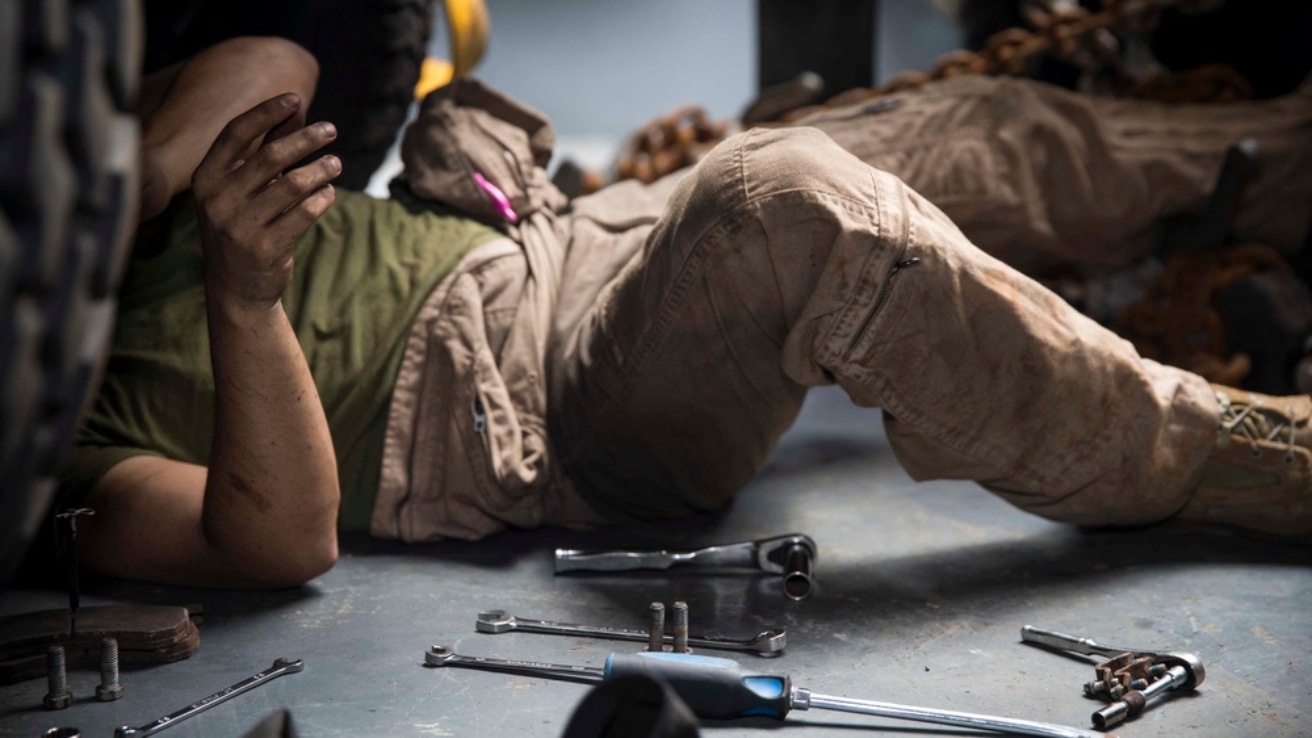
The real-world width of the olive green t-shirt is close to 45 cm.
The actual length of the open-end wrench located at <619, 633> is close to 26 cm.
